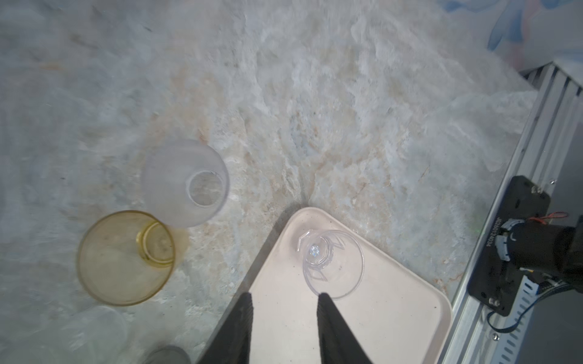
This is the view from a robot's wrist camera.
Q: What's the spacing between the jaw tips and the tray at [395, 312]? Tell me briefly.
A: The gap is 26.2 cm.
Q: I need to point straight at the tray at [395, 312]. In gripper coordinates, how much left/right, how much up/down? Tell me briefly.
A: Shift 14.8 cm to the right and 18.4 cm down.
